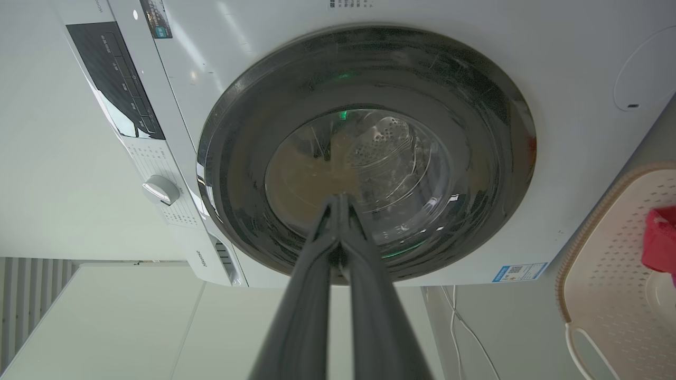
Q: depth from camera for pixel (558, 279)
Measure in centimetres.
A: 42.9cm.
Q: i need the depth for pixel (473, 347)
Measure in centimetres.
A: 102.9cm.
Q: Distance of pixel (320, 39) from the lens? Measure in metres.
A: 0.259m.
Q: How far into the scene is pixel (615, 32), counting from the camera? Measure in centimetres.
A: 30.1cm.
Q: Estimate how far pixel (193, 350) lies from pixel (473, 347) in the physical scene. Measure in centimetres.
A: 120.1cm.
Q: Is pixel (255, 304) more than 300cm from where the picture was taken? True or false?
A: False.
